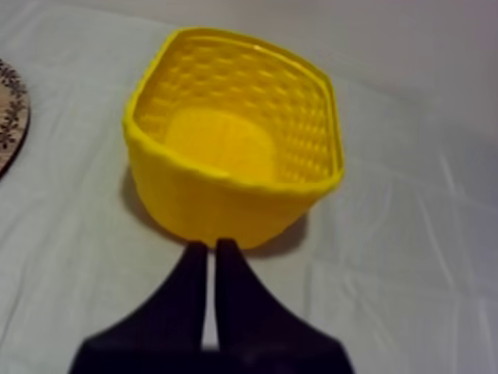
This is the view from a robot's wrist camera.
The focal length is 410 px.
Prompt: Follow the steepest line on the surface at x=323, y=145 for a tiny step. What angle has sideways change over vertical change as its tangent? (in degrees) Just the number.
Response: 14

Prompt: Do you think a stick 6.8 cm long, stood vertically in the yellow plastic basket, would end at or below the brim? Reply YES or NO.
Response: YES.

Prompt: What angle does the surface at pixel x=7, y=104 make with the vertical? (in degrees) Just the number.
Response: 84

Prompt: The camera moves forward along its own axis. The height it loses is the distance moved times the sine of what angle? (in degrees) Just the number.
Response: 46

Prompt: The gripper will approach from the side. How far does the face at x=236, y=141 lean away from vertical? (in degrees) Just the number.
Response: 88

